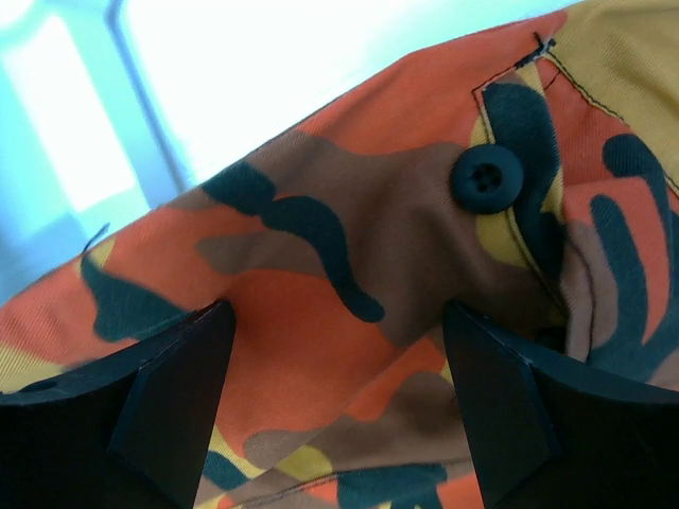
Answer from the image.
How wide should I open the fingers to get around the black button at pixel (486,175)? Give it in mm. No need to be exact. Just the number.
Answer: 20
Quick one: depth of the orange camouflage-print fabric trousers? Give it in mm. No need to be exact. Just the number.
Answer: 135
